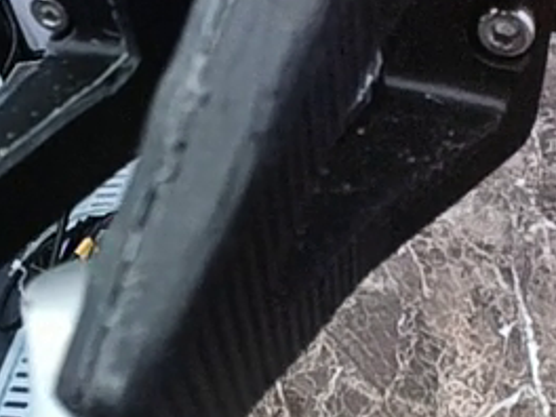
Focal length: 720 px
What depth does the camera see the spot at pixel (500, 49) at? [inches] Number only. 3.4
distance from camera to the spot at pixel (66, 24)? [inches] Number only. 3.5
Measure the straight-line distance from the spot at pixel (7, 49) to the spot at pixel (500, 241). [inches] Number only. 20.7
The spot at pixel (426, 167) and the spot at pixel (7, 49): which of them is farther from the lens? spot at pixel (7, 49)
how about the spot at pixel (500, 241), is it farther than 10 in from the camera yes
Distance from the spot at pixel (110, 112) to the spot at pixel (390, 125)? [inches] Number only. 1.3
